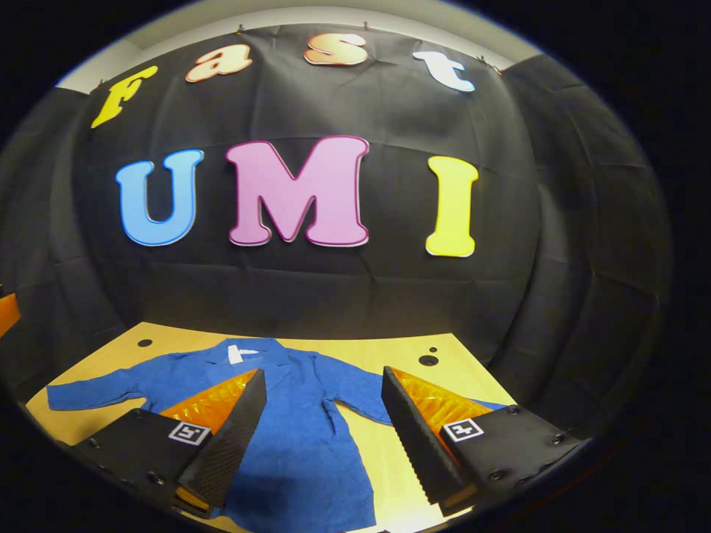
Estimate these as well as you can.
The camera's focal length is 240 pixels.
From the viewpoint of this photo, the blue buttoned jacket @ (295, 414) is 345 millimetres away.
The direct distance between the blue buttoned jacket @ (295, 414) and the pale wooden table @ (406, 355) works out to 371 millimetres.
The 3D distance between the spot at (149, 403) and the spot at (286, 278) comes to 497 millimetres.
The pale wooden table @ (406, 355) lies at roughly 618 millimetres from the camera.
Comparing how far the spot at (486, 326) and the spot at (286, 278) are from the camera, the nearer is the spot at (286, 278).
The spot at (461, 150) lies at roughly 639 millimetres from the camera.
